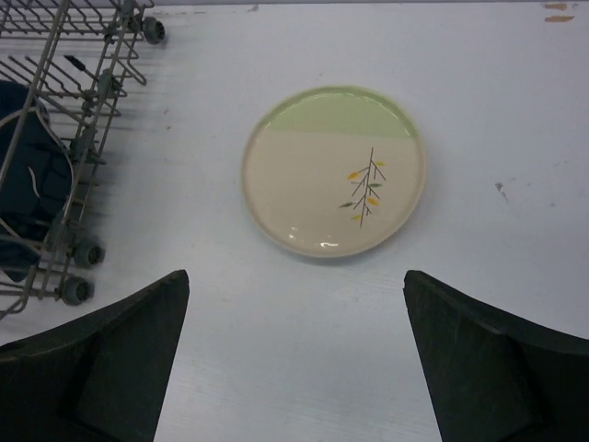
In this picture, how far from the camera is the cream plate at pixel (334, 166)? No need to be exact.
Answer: 17 in.
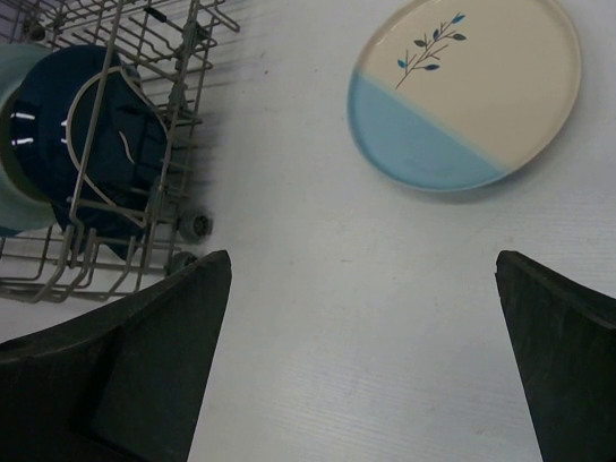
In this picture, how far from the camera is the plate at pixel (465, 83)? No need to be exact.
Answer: 16 in.
